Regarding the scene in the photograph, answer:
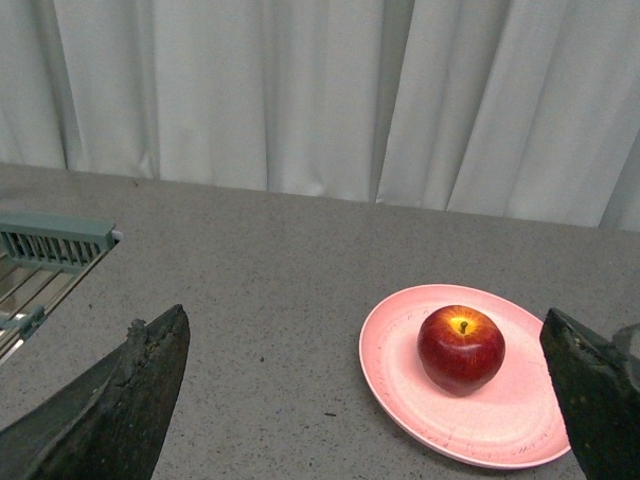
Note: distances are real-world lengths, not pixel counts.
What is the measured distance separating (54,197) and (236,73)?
0.395 metres

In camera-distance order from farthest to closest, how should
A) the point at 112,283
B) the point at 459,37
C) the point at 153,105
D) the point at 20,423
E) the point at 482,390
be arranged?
the point at 153,105 → the point at 459,37 → the point at 112,283 → the point at 482,390 → the point at 20,423

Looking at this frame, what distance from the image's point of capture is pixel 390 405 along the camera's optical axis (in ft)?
1.287

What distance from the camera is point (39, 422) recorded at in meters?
0.063

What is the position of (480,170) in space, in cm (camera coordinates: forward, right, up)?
(69.5, 26.5, 11.5)

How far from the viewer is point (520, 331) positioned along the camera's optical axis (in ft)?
1.592

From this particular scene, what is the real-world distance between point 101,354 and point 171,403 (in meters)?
0.424

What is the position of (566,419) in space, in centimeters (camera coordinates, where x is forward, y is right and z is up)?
(9.0, 5.3, -3.9)

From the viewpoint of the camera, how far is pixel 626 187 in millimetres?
703

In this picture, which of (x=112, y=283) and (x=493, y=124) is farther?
(x=493, y=124)

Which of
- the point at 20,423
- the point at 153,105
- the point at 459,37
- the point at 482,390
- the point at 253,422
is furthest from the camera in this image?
the point at 153,105

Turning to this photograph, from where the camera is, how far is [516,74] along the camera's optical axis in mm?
607

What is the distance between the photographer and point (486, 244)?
0.670 m

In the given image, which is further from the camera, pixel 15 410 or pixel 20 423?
pixel 15 410

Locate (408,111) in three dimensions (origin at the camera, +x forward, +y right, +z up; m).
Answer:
(0.661, 0.139, 0.200)

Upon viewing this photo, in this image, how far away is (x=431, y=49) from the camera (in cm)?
60.9

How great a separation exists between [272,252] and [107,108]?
42.0cm

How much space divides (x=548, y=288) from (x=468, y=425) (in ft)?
0.922

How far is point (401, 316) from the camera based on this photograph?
1.629 feet

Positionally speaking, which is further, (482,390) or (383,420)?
(482,390)

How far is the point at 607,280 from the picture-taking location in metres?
0.604

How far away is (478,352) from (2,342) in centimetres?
53.4

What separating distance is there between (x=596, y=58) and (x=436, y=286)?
1.337ft
